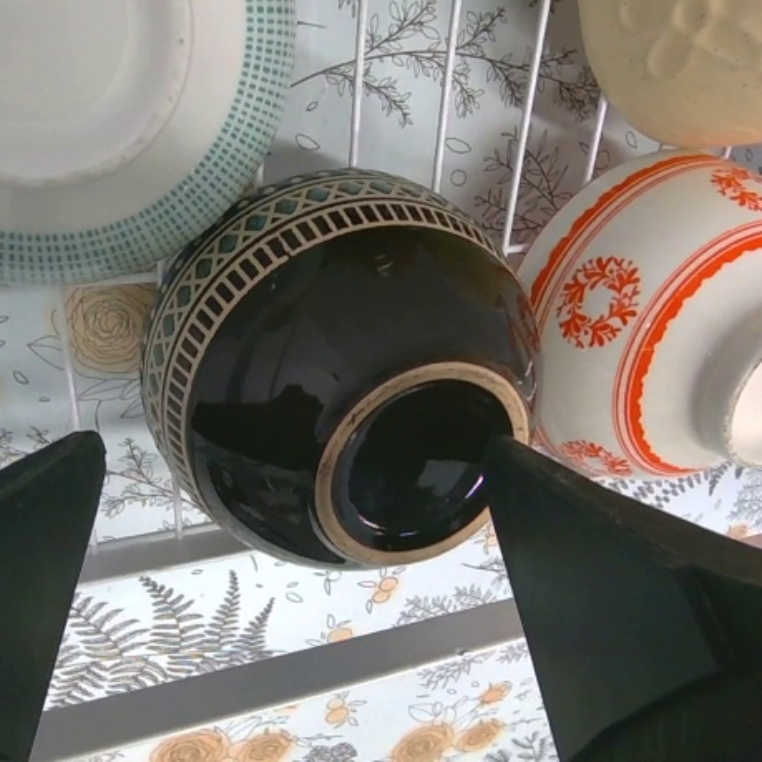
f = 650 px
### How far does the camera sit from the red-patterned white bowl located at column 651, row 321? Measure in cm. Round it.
It's roughly 18 cm from the lens.

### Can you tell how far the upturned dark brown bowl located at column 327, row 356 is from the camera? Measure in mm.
132 mm or so.

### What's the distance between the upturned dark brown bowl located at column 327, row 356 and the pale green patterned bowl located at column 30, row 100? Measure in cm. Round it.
I get 7 cm.

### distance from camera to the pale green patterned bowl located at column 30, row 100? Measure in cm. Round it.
That's 9 cm.

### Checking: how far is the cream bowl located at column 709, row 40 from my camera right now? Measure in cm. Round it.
About 15 cm from the camera.

